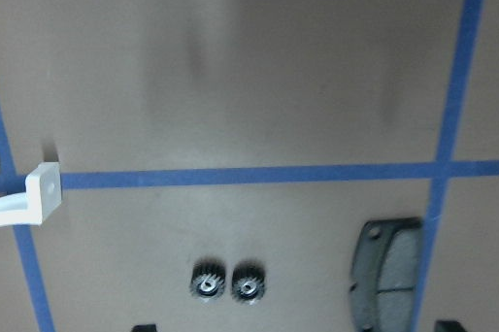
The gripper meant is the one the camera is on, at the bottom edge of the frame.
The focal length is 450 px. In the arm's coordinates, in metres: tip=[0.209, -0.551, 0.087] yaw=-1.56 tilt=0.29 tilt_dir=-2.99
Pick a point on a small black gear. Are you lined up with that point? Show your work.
Small black gear: at (207, 282)
Where the gripper would land: (272, 197)
Gap right in the image ~ -0.041 m
Gap up in the image ~ -0.056 m
Image right, in the arm's axes = (cos(yaw), sin(yaw)) = (cos(-1.56), sin(-1.56)) = (0.011, -1.000)
Image up, in the arm's axes = (-sin(yaw), cos(yaw)) = (1.000, 0.011)
Move = gap right * image right + gap up * image up = -0.041 * (0.011, -1.000) + (-0.056) * (1.000, 0.011) = (-0.056, 0.040) m
Target = tip + move = (0.209, -0.551) + (-0.056, 0.040) = (0.153, -0.511) m
Distance to move = sqrt((-0.056)**2 + 0.040**2) = 0.069 m
Lined up (within 0.02 m)? 0.069 >= 0.02, so no
